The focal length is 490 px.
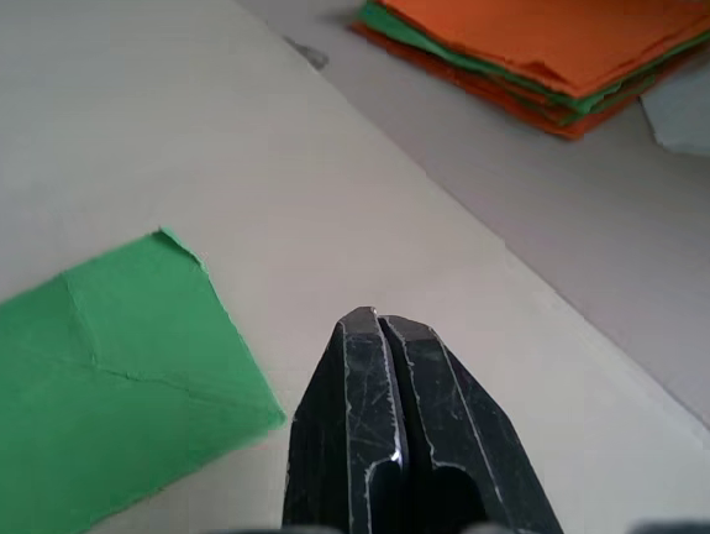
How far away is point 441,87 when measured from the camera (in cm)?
23.0

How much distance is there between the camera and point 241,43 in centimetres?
25.0

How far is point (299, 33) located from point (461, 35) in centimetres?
8.7

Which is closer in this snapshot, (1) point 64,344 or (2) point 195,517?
(2) point 195,517

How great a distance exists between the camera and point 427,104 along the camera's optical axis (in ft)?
0.72

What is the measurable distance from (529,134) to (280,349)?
5.66 inches

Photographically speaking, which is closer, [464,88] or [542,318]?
[542,318]

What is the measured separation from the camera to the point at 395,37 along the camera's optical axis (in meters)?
0.26

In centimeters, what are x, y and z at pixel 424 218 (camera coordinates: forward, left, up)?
(17.2, -2.4, 1.7)

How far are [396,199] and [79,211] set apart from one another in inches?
4.43

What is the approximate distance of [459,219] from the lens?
0.17m

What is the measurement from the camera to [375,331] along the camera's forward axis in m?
0.08

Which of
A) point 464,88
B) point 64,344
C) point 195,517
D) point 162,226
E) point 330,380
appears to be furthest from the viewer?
point 464,88

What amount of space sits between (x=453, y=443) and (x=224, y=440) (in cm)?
7.7

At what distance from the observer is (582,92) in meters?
0.20

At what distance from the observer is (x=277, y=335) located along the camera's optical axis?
14.1 centimetres

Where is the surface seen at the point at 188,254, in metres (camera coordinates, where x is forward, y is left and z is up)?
(0.157, 0.054, 0.004)

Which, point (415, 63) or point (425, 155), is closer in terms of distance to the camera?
point (425, 155)

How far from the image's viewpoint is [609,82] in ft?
0.68

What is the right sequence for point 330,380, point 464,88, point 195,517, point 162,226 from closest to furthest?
point 330,380 < point 195,517 < point 162,226 < point 464,88

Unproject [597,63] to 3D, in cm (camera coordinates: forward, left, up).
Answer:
(21.3, -10.7, 9.0)

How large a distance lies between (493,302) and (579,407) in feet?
0.12

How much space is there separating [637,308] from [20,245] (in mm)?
199
